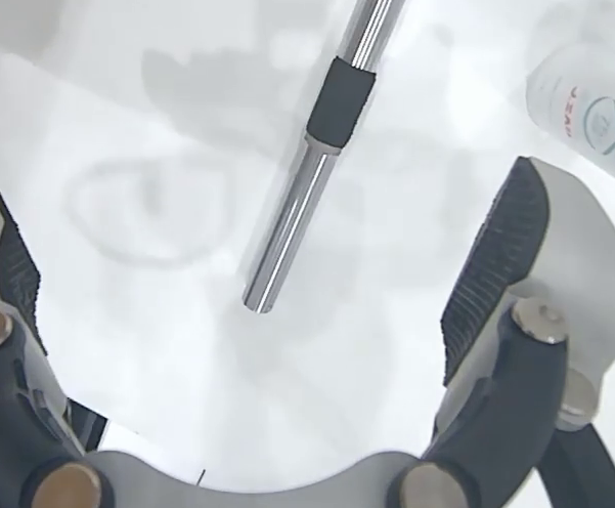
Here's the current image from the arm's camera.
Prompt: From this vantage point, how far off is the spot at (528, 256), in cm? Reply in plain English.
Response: Looks like 9.0 centimeters.

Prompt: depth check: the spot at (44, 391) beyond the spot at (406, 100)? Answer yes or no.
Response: no

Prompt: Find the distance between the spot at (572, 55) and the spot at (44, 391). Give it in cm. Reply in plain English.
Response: Around 18.8 centimeters.

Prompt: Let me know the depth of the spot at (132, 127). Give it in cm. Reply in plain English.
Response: Looks like 21.7 centimeters.

